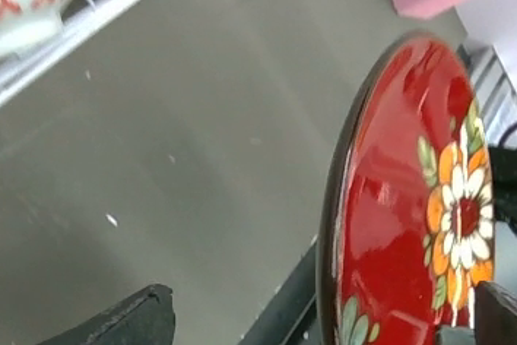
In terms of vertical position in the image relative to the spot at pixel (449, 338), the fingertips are further up.
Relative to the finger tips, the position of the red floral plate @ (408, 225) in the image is higher.
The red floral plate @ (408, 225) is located 7.1 cm from the end effector's fingertips.
